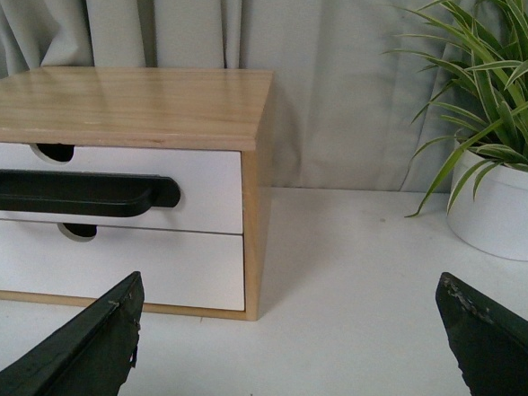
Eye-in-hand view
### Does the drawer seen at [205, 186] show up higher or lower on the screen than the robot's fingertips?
Higher

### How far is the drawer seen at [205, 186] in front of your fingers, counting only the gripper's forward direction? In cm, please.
Roughly 18.5 cm

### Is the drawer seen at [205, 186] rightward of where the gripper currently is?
No

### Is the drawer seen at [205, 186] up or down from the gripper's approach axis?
Down

